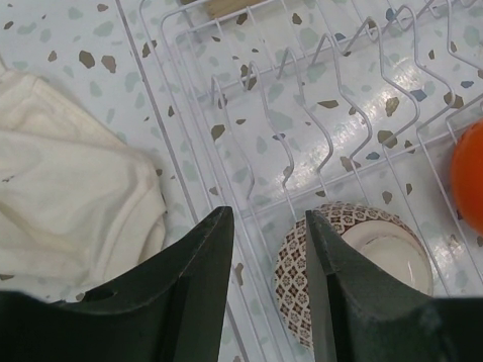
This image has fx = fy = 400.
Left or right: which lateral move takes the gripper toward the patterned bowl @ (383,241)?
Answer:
right
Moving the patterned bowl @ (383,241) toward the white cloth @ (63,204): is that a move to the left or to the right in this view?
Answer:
left
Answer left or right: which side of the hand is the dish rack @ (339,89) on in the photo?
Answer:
right
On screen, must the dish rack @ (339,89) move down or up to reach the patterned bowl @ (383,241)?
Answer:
down
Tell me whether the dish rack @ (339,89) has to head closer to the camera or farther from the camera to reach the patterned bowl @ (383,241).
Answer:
closer
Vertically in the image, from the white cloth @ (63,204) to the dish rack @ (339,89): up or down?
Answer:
up
